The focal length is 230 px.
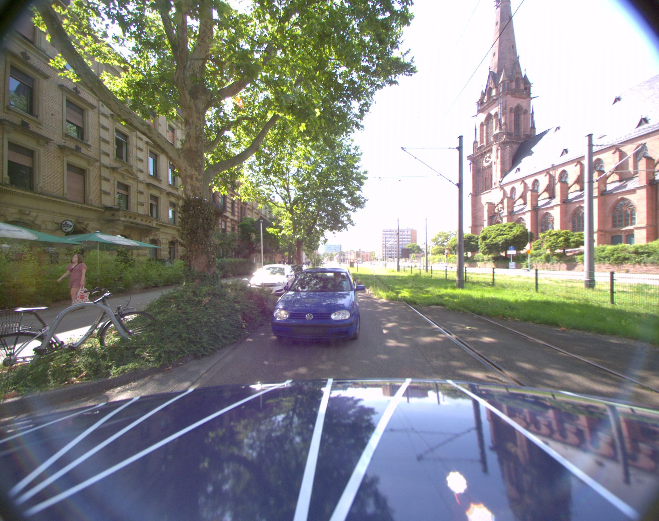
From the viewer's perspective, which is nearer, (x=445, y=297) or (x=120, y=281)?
(x=445, y=297)

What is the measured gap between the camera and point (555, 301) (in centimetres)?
842

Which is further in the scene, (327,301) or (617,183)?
(617,183)

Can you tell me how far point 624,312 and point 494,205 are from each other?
61.5 m

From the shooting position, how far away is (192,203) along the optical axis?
5826mm

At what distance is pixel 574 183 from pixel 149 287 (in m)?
64.4

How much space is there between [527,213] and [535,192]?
14.2 feet

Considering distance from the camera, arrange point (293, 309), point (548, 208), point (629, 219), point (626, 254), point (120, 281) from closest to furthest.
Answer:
point (293, 309) → point (120, 281) → point (626, 254) → point (629, 219) → point (548, 208)

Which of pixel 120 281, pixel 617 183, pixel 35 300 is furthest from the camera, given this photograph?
pixel 617 183

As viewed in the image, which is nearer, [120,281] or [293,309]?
[293,309]

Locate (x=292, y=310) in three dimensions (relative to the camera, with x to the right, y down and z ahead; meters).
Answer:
(-0.72, 0.90, 4.37)

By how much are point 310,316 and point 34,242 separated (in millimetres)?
11345

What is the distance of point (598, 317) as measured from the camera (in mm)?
5941

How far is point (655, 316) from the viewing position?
6.10m

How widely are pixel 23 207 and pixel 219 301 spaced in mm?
14373

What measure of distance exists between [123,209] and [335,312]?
21.4 meters

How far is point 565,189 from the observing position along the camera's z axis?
138 feet

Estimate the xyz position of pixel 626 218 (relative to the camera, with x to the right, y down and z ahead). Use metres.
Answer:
(44.60, -6.75, 34.92)

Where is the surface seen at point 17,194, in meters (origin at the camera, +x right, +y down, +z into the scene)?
(-15.04, -3.30, 11.11)

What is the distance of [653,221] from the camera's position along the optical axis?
32184mm

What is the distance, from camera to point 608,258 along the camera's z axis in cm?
2529

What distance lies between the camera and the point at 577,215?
4068cm

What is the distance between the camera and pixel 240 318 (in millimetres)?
5181
